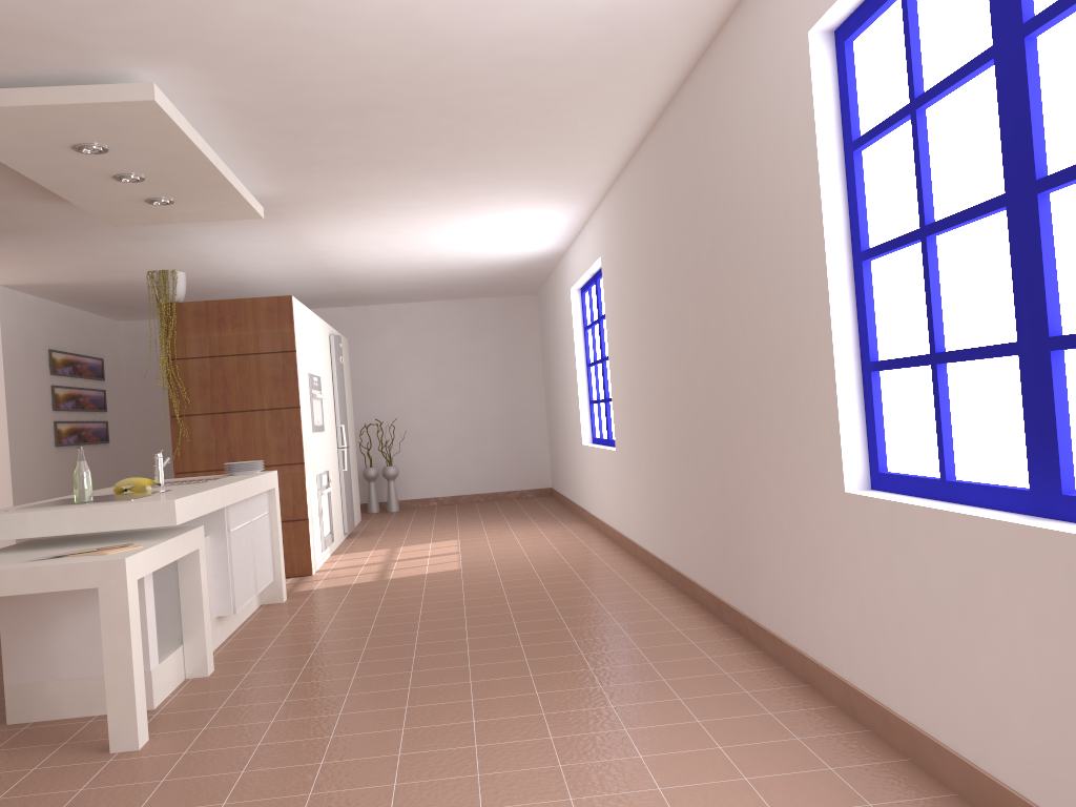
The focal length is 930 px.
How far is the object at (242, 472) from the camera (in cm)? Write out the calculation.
Edges: (224, 473), (263, 470)
Physical size ≈ 23.5 cm
Size in pixels = √((263 − 224)² + (473 − 470)²) = 39 px
Distance from the camera = focal length × physical size / size in pixels = 930 × 23.5 / 39 = 560.4 cm
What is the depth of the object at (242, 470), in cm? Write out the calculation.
Edges: (224, 469), (264, 469)
Physical size ≈ 23.7 cm
Size in pixels = 264 − 224 = 40 px
Distance from the camera = focal length × physical size / size in pixels = 930 × 23.7 / 40 = 551.0 cm
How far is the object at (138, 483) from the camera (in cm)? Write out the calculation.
Edges: (114, 490), (155, 482)
Physical size ≈ 20.1 cm
Size in pixels = √((155 − 114)² + (490 − 482)²) = 42 px
Distance from the camera = focal length × physical size / size in pixels = 930 × 20.1 / 42 = 445.1 cm
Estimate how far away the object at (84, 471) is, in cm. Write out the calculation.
Edges: (81, 446), (84, 503)
Physical size ≈ 23.5 cm
Size in pixels = √((84 − 81)² + (503 − 446)²) = 57 px
Distance from the camera = focal length × physical size / size in pixels = 930 × 23.5 / 57 = 383.4 cm
